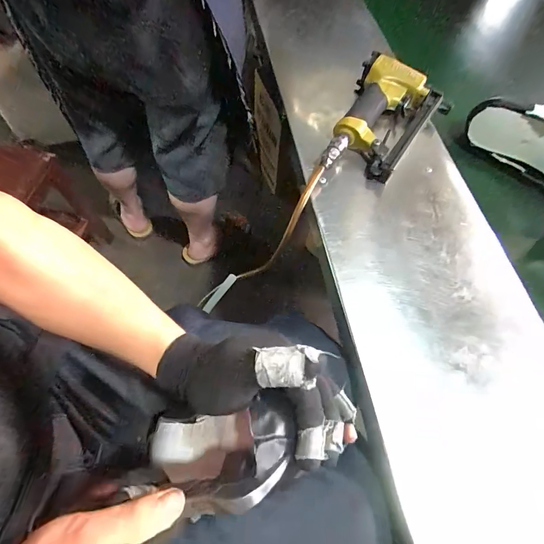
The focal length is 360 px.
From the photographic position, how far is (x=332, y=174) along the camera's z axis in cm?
50.0

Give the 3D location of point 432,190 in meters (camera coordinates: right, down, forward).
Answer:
(0.221, -0.113, 0.491)

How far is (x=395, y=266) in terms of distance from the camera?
42.6 centimetres

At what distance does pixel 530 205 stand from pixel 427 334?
31.5 cm

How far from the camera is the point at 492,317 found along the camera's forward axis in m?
0.400

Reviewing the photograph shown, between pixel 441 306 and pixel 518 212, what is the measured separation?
27.0 centimetres

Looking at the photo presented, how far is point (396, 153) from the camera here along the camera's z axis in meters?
0.482

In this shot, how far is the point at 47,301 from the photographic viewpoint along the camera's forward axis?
0.955ft

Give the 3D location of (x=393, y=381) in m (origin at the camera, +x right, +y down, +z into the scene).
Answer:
(0.130, 0.117, 0.381)

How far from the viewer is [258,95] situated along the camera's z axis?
67.2 centimetres

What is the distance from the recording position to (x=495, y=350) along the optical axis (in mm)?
387

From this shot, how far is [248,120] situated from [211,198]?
0.228 metres

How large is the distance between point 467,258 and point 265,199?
0.651 metres

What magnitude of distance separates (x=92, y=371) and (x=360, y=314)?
12.03 inches

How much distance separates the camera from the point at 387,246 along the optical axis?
0.438 m

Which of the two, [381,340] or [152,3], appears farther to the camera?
[152,3]

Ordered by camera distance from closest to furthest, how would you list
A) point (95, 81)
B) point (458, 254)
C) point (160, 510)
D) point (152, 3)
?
point (160, 510) < point (458, 254) < point (152, 3) < point (95, 81)

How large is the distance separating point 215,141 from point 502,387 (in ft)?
2.260

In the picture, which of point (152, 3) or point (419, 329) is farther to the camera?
point (152, 3)

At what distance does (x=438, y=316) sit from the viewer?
39.6 centimetres

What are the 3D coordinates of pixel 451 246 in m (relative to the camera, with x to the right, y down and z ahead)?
(0.223, -0.031, 0.444)

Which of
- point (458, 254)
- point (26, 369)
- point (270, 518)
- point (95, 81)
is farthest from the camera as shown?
point (95, 81)
